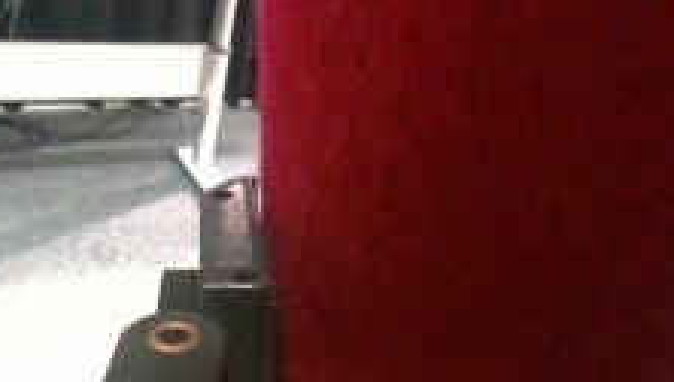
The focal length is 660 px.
The white-legged desk at (74, 74) has a depth from the camera of 1.58 m.
The z-distance from the camera to the spot at pixel (1, 122) is 1.91 m.
The real-world distance between the spot at pixel (22, 347) and the white-legged desk at (74, 74) is approximately 1.34 m.
Of the spot at pixel (22, 347) and the spot at pixel (195, 74), the shallower in depth is the spot at pixel (22, 347).
The spot at pixel (125, 256) lies at roughly 1.48 m from the camera.
Depth-wise, of the spot at pixel (198, 359) and the spot at pixel (110, 247), the nearer is the spot at pixel (198, 359).
The distance from the camera to the spot at pixel (44, 131) is 1.92 m.
